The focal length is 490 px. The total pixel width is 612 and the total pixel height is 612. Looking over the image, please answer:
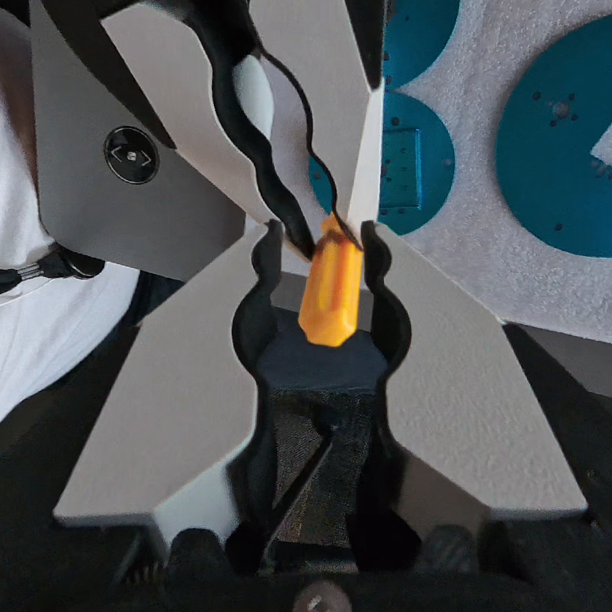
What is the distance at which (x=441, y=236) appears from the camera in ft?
0.916

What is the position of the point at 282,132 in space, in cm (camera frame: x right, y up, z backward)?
(-1.2, 9.9, -27.3)

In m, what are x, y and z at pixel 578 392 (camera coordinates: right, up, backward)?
(0.045, -0.014, -0.079)

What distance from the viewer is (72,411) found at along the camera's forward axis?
8.1 centimetres

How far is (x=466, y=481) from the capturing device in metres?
0.068

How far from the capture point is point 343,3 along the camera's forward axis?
0.118 metres

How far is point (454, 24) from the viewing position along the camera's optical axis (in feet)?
0.751

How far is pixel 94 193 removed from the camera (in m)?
0.319

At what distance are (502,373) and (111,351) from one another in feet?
0.226

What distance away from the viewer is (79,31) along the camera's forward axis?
13.6 centimetres

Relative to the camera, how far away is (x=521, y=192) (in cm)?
25.7

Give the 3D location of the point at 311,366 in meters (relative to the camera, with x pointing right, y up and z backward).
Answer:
(0.009, -0.062, -0.531)

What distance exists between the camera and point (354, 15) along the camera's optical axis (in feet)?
0.393
